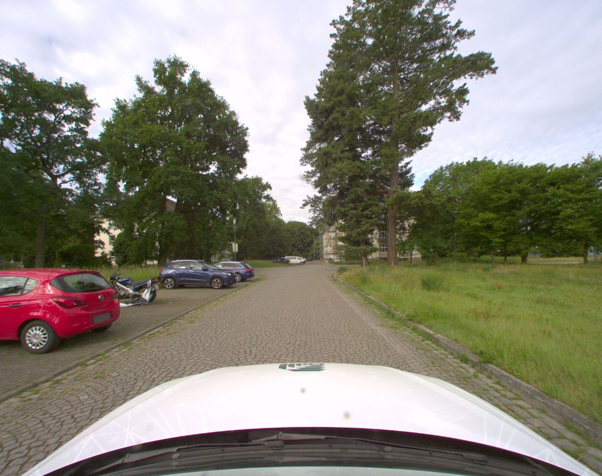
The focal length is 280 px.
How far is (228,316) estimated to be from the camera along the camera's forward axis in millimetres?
7381

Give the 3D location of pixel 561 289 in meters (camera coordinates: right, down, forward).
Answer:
(9.43, 1.86, 10.16)

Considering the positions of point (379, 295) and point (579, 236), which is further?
point (579, 236)

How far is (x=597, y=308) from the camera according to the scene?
7226mm

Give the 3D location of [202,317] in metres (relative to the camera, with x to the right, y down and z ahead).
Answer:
(-2.63, 2.11, 7.33)

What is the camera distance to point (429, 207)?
22.4 m

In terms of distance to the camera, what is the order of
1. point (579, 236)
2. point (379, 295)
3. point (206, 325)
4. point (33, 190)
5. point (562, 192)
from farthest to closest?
point (579, 236) → point (562, 192) → point (33, 190) → point (379, 295) → point (206, 325)

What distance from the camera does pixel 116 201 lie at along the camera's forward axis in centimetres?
2430

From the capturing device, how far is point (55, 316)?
16.0ft

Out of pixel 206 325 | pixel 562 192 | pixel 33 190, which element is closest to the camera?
pixel 206 325

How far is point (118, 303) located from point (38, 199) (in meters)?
21.2

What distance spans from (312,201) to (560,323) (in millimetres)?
27675

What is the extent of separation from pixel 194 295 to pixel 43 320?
308 inches

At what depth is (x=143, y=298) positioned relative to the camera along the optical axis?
9.74 metres

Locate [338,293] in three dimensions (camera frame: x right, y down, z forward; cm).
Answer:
(168, 246, 1240)

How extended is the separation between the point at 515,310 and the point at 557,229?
102 feet

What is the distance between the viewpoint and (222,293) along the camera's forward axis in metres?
13.1

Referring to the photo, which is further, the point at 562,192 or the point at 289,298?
the point at 562,192

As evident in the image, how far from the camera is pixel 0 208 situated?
859 inches

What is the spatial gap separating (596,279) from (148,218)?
39.7m

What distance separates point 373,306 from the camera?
30.5 ft

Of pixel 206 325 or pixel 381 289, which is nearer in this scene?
pixel 206 325

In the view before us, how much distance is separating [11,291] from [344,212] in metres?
23.8
